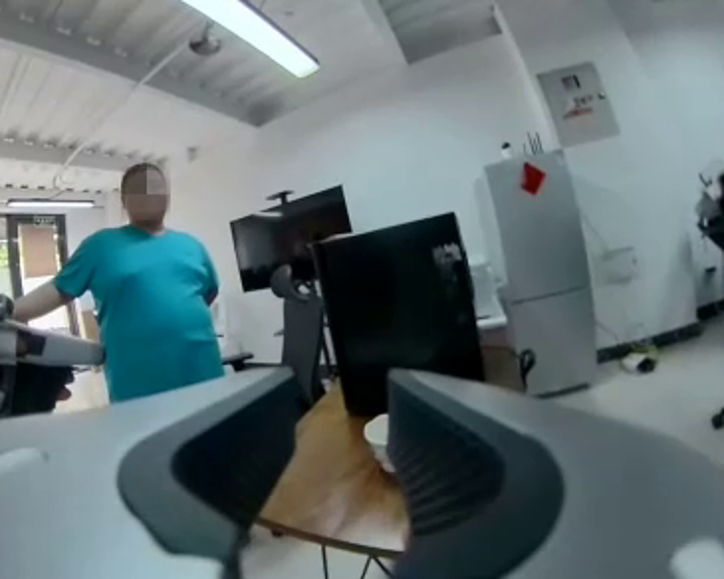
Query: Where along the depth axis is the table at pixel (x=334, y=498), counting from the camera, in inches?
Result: Roughly 20.5 inches.
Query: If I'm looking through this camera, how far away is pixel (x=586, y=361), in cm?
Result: Roughly 169.7 centimeters.
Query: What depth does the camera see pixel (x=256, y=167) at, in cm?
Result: Roughly 275.4 centimeters.
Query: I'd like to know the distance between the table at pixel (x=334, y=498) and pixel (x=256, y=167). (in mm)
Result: Roughly 2948 millimeters.
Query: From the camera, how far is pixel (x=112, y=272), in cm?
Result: Roughly 79.1 centimeters.
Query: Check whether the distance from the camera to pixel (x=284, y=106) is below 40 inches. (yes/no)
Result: No.
